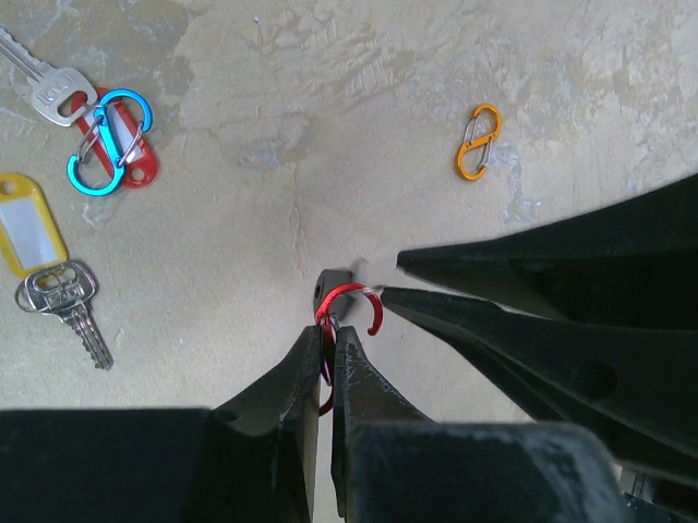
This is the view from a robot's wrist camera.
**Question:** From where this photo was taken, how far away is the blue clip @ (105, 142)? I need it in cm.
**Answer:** 19.0

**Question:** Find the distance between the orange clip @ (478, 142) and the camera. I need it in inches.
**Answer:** 10.6

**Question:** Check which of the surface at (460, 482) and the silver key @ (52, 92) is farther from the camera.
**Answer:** silver key @ (52, 92)

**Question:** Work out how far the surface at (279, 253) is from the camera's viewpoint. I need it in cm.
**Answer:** 22.9

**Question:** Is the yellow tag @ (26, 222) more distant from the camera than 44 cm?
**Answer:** No.

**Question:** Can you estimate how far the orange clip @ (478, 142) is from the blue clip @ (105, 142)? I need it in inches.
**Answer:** 8.2

